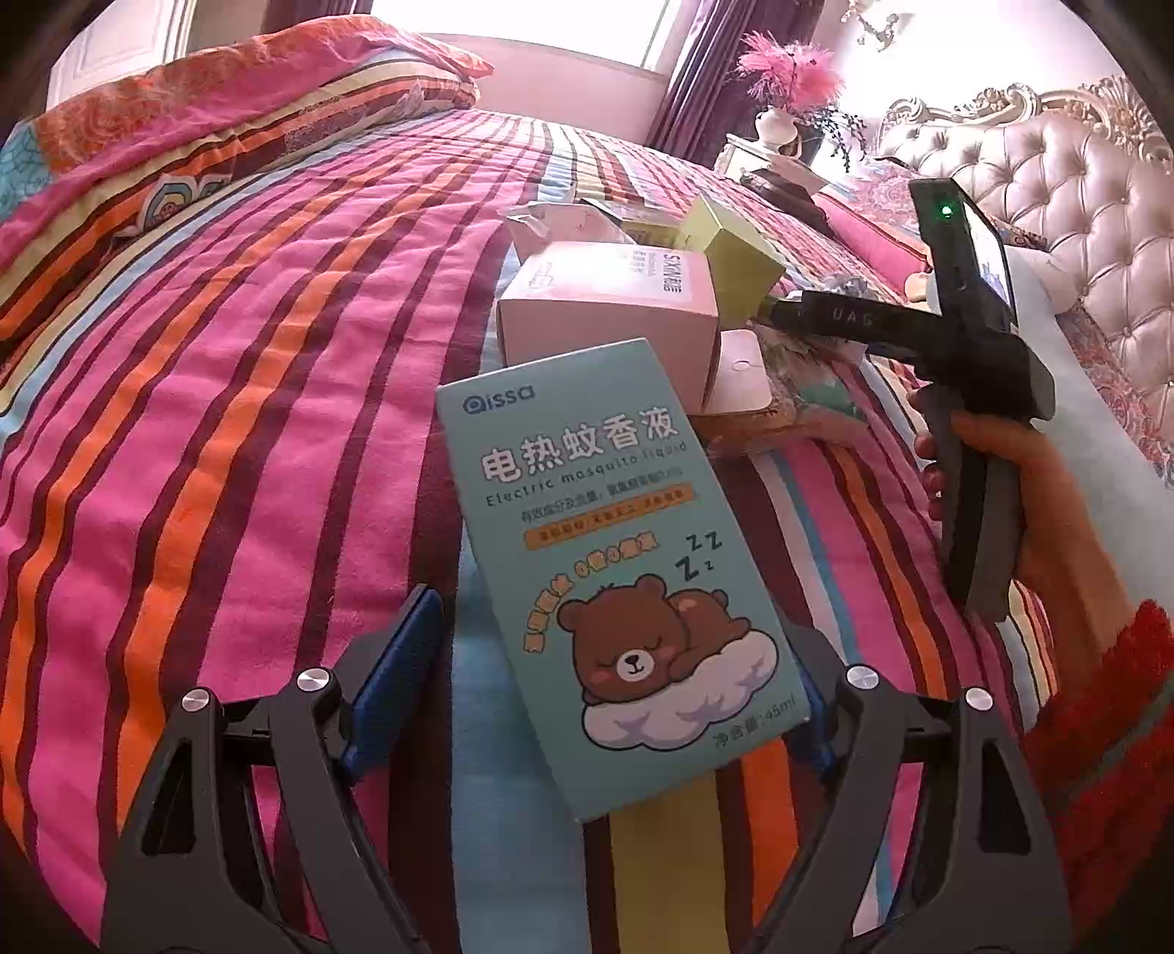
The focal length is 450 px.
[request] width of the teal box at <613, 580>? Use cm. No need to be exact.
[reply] 5
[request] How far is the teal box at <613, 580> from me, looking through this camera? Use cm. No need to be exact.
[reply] 8
